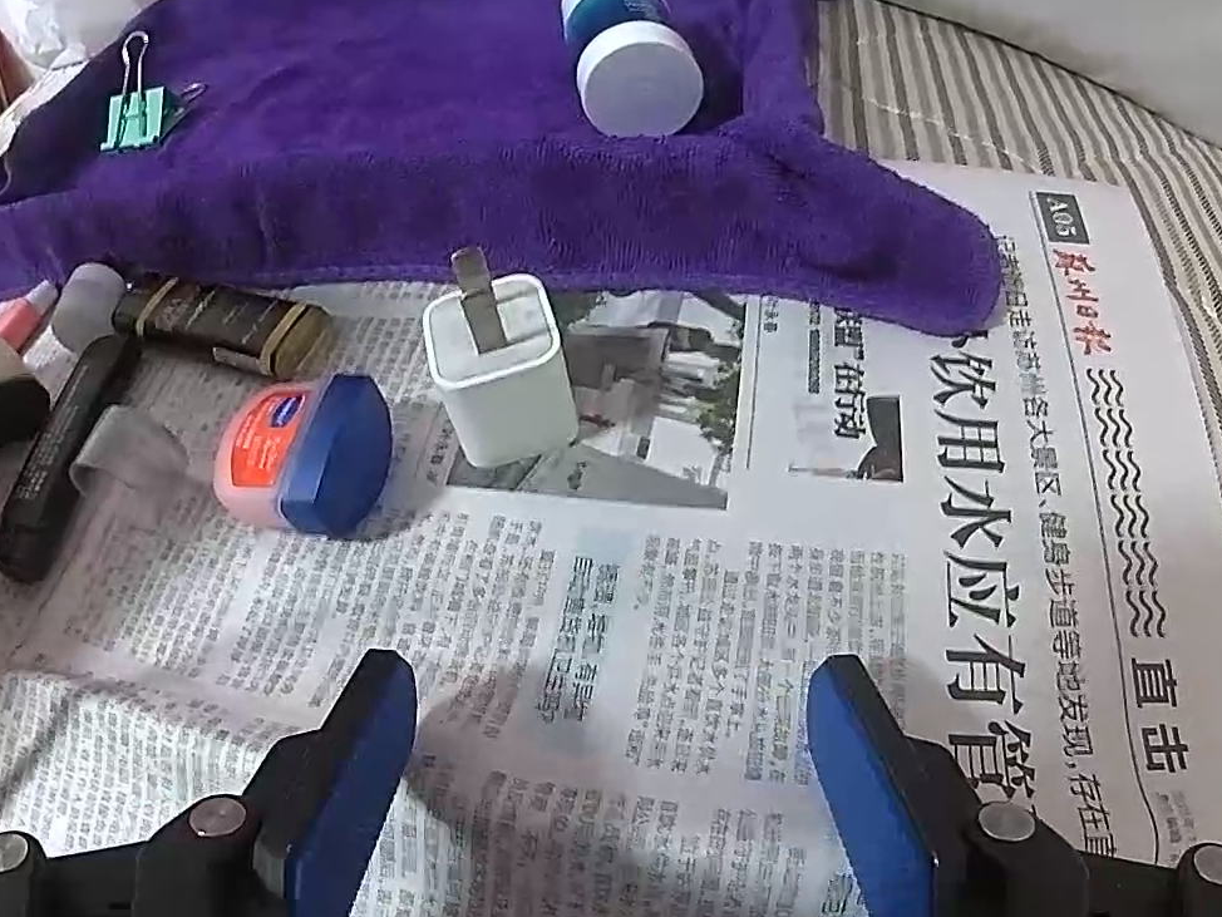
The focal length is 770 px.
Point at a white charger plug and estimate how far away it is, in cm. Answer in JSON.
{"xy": [488, 336], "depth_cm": 14.6}
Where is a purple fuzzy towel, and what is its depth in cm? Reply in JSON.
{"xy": [384, 116], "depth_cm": 24.9}
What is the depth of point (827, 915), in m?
0.105
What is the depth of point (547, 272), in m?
0.190
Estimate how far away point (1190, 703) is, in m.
0.113
